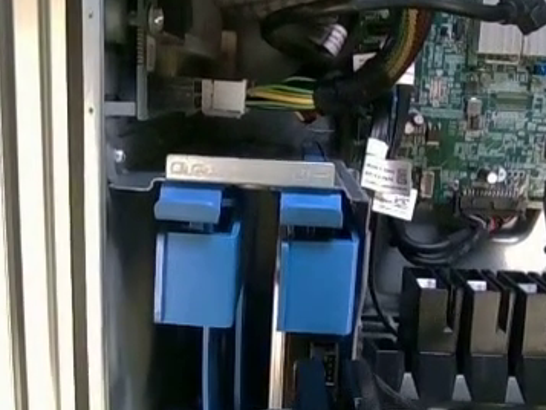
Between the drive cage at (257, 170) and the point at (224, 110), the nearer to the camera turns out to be the drive cage at (257, 170).
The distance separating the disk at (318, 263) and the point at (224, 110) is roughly 79 millimetres.
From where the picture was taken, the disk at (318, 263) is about 165 millimetres away.
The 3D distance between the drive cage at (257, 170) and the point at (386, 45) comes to 88 millimetres.
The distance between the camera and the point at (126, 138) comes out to 160 millimetres.
